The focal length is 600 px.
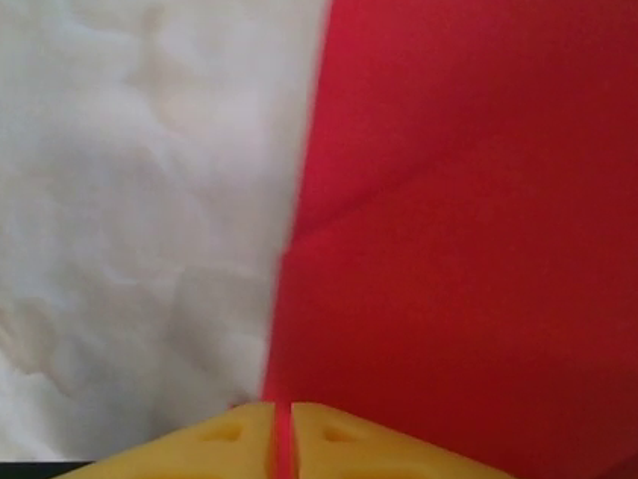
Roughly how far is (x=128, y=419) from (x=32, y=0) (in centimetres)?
10.3

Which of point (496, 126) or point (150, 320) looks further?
point (150, 320)

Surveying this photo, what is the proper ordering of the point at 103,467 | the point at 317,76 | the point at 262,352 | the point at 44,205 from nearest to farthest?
1. the point at 103,467
2. the point at 317,76
3. the point at 262,352
4. the point at 44,205

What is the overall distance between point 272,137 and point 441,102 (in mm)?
32

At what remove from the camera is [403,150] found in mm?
82

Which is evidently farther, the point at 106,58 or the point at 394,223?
the point at 106,58

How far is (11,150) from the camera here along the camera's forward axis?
15.2cm

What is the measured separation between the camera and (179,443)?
76 mm

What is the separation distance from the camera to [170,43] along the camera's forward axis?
106 millimetres

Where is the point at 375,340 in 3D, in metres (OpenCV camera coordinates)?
(0.008, 0.015, 0.093)

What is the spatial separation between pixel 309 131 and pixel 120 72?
4.9 cm

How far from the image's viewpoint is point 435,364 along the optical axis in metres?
0.086

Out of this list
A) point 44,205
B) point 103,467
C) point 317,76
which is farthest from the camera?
point 44,205

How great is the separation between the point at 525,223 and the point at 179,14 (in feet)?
0.226

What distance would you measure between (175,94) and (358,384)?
2.41 inches

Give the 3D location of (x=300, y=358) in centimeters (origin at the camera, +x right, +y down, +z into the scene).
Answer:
(-0.3, 2.0, 10.3)

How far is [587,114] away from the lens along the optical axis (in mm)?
67

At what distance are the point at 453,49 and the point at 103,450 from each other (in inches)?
5.56

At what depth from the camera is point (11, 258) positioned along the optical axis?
16.7 cm

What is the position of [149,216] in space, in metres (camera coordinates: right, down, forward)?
(-0.036, -0.005, 0.123)

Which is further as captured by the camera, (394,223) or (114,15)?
(114,15)

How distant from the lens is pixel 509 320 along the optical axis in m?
0.078

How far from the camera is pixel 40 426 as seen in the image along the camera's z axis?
0.602 ft
